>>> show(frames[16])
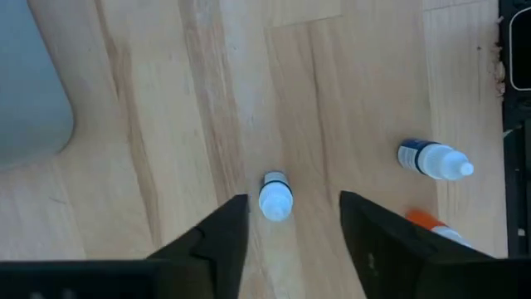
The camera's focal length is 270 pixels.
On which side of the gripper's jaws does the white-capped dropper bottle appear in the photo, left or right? Right.
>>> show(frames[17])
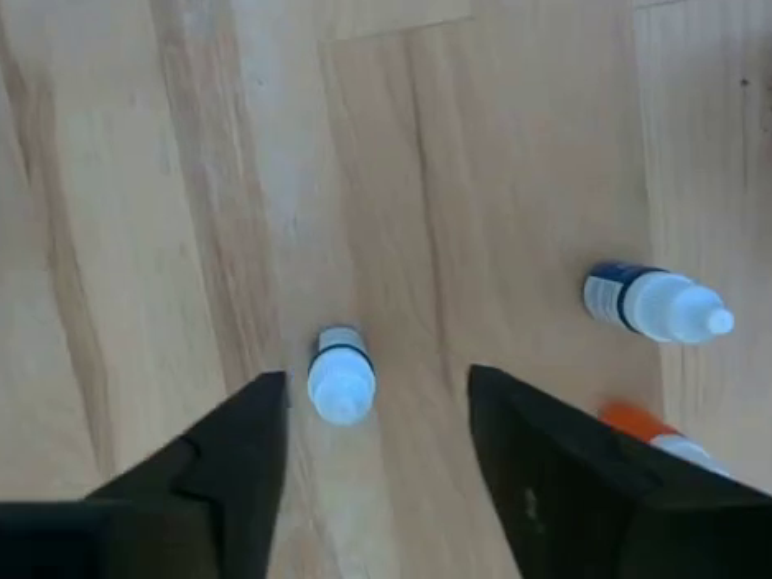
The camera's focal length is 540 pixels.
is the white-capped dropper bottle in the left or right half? Right.
